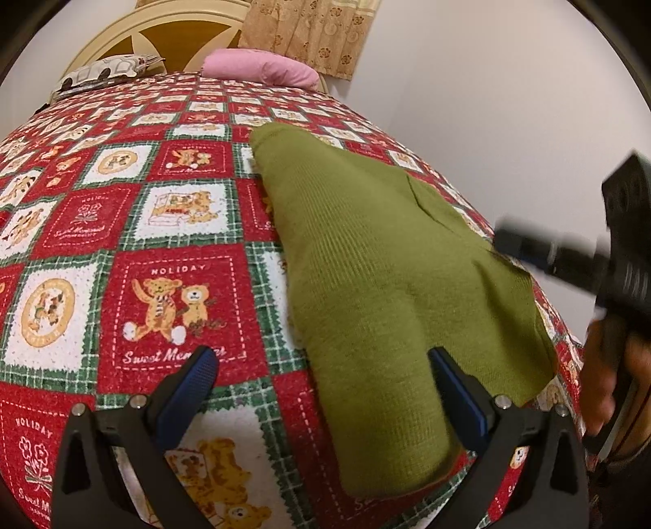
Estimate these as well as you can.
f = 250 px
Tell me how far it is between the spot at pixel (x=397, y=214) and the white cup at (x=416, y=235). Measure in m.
No white cup in view
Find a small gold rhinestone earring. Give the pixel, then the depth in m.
Small gold rhinestone earring not found
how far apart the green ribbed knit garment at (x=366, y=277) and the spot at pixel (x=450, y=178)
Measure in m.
1.609
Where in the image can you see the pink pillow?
(x=261, y=71)
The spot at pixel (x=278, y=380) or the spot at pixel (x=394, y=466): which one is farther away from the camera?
spot at pixel (x=278, y=380)
